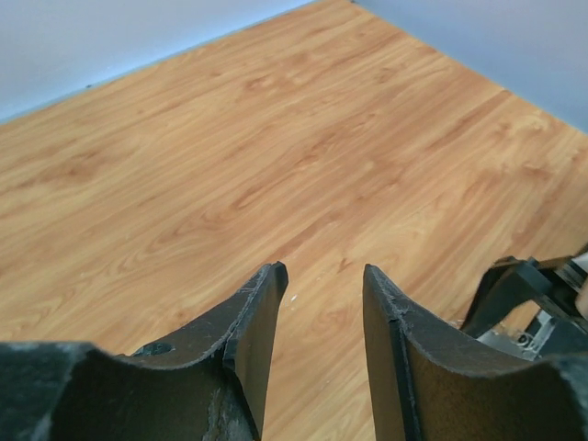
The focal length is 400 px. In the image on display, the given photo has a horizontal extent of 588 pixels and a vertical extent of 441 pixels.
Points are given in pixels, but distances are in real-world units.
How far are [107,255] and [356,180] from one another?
0.336 m

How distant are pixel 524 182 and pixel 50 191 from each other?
0.670 m

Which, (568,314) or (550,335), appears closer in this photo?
(568,314)

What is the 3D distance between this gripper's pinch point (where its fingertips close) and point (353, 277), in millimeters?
335

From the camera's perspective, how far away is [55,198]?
0.533 metres

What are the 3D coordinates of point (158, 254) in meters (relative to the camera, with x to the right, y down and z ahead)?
(-0.161, 0.040, 0.489)

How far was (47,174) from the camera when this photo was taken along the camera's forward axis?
55.9 cm

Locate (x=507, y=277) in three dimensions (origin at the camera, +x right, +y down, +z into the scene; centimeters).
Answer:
(13.4, 3.5, 23.8)

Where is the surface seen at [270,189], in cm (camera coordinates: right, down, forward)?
(-3.1, -4.3, 55.4)

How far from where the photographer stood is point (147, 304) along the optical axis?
0.450 m

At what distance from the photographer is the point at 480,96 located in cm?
69.9

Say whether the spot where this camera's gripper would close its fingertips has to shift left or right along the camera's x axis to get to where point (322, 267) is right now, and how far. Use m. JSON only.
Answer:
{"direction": "right", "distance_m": 0.026}

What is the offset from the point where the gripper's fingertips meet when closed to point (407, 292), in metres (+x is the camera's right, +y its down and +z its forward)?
(0.126, 0.067, 0.316)

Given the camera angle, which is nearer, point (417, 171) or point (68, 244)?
point (68, 244)

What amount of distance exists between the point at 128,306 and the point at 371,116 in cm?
45.9

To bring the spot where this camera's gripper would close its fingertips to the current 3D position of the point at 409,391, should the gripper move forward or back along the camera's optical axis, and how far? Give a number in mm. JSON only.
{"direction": "back", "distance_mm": 80}

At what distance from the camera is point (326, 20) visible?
0.833 meters

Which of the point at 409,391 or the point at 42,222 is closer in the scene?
the point at 409,391

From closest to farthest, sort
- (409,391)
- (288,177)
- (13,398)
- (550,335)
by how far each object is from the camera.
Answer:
(13,398) → (409,391) → (550,335) → (288,177)

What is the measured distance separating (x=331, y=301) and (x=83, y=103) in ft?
1.651

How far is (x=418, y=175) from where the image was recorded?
1.894ft

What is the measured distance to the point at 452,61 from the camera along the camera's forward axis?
764 mm

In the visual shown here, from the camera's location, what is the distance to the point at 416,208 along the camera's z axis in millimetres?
542

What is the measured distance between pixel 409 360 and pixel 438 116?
2.178 feet

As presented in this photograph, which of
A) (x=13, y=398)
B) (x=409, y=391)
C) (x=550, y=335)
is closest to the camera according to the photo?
(x=13, y=398)

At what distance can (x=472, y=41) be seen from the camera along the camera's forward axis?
0.788 meters

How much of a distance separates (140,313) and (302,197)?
24.6 cm
